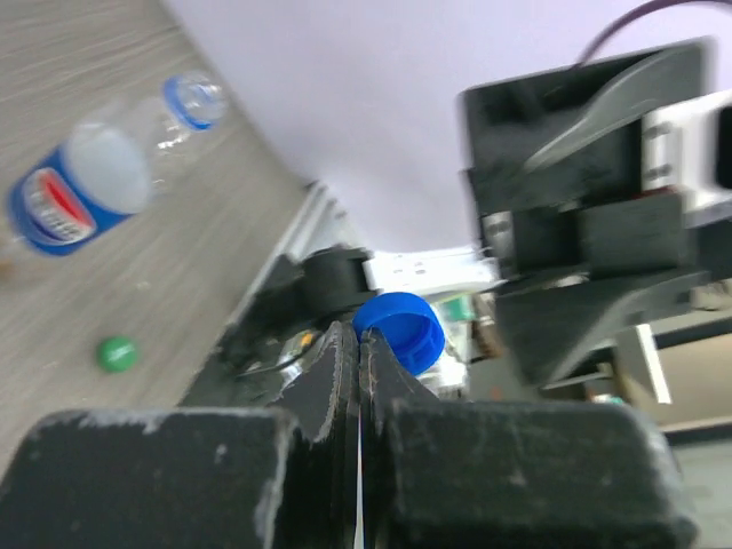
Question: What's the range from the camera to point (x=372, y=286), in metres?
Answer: 0.488 metres

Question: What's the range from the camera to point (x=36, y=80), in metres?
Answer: 0.410 metres

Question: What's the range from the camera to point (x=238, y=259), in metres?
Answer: 0.556 metres

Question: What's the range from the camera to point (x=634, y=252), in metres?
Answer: 0.220 metres

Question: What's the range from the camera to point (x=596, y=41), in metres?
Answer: 0.568 metres

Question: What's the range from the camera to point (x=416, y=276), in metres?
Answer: 0.514 metres

